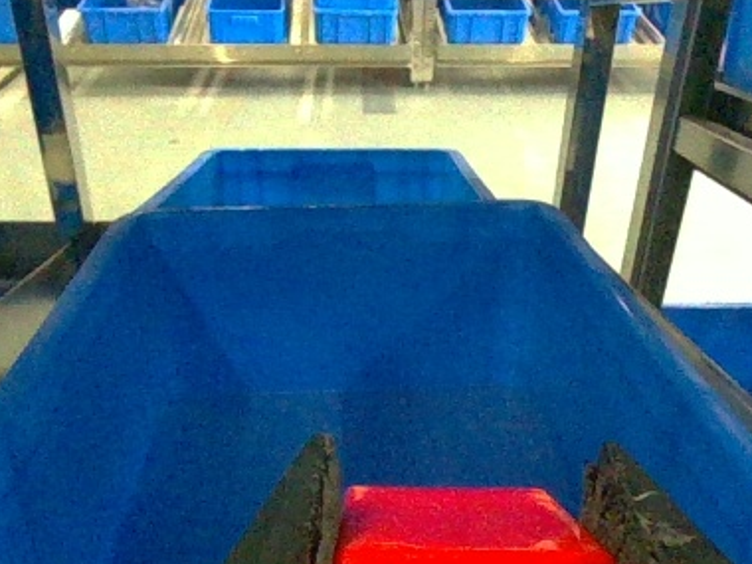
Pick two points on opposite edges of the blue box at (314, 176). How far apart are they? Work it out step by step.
True span ≈ 33.4 cm
Edge pixels: (174, 179), (475, 174)
Span in the image = √((475 - 174)² + (179 - 174)²) = 301 px
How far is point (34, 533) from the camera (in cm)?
35.8
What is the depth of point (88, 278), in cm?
48.1
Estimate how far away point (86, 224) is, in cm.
103.4
